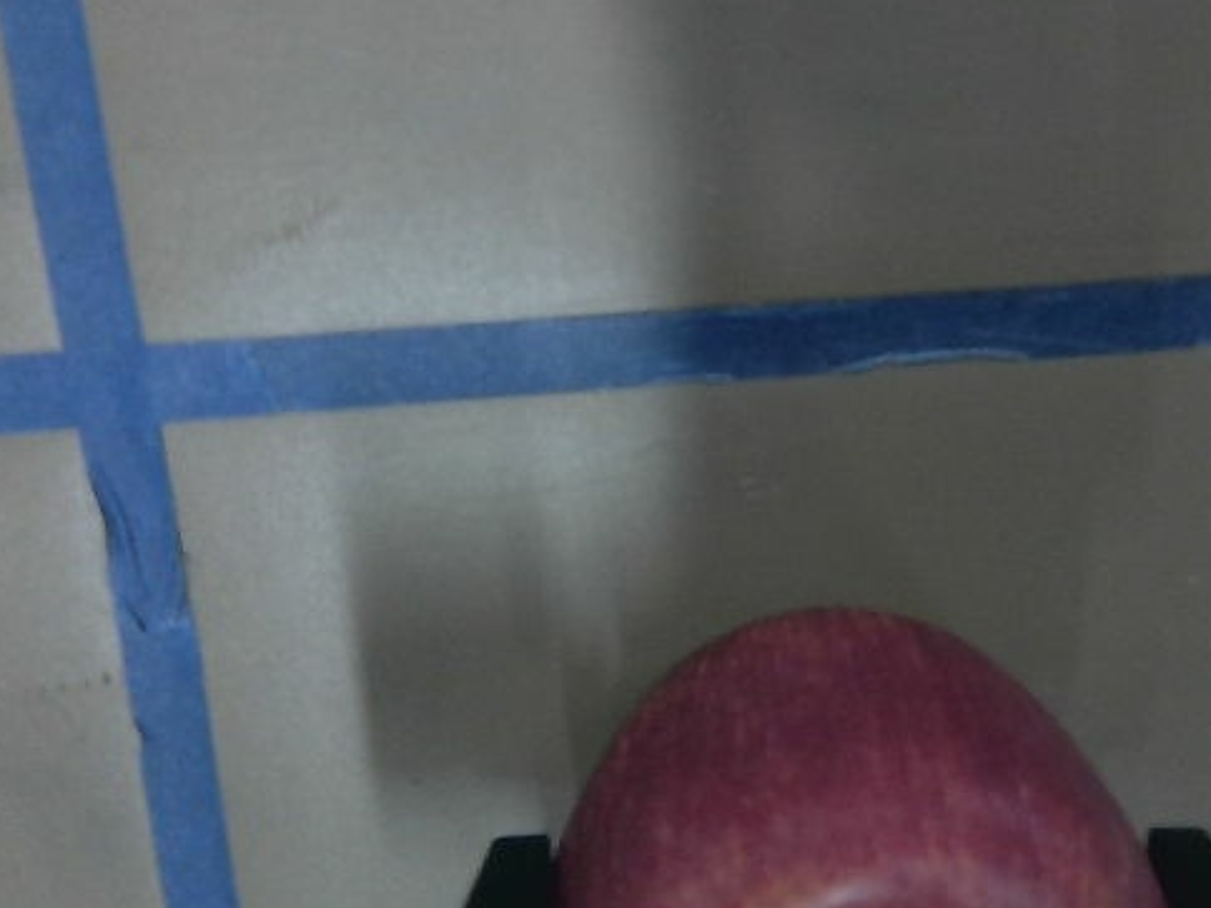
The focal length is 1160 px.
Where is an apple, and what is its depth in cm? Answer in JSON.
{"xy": [838, 846], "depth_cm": 11.9}
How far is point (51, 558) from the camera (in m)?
0.15
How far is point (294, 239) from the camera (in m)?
0.14
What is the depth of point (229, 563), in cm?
15.0
